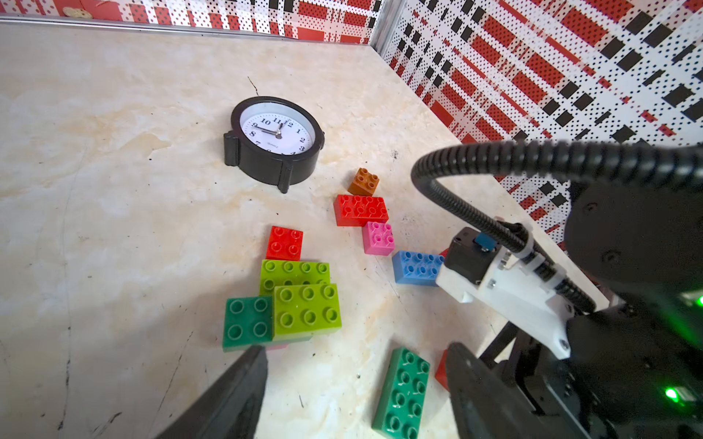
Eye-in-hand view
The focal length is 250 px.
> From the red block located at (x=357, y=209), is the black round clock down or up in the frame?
up
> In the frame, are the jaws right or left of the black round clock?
right
